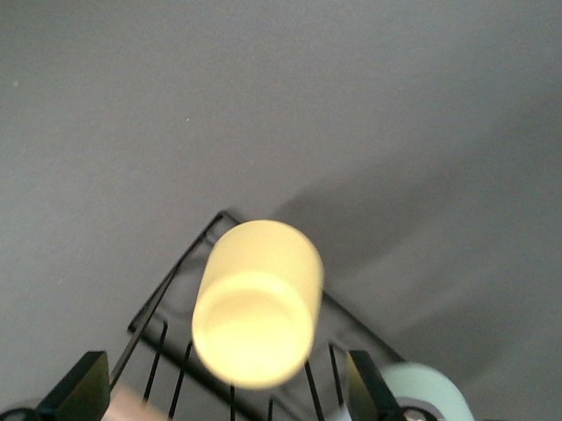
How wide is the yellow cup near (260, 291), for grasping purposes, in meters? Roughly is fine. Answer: I'd put it at 0.06 meters.
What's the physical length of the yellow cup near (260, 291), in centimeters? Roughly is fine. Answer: It comes to about 10 centimeters.
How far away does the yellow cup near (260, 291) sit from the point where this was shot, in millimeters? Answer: The depth is 190 millimeters.
